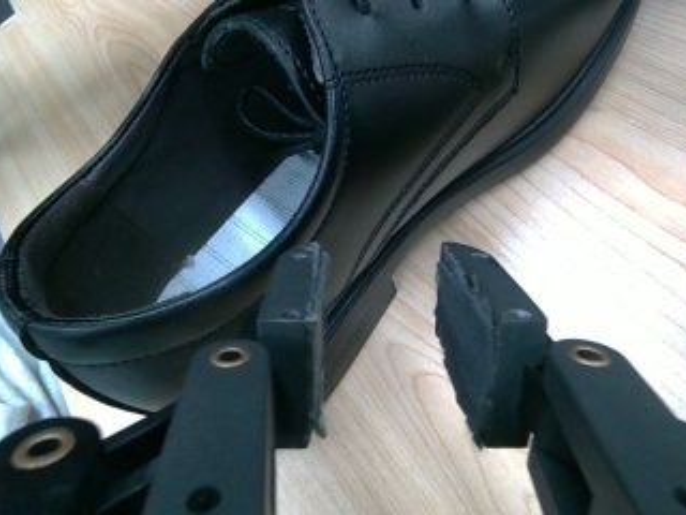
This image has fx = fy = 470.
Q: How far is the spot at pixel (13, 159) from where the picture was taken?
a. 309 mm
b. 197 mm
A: a
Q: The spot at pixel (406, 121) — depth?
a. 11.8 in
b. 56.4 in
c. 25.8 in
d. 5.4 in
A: d
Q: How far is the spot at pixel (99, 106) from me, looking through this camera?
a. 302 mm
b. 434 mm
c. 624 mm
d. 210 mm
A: a
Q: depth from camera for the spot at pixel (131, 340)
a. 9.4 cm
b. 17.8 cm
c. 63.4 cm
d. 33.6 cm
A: a
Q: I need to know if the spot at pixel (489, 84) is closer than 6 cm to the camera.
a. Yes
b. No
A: b
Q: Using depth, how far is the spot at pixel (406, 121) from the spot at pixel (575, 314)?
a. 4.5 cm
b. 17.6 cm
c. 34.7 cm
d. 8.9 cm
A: d
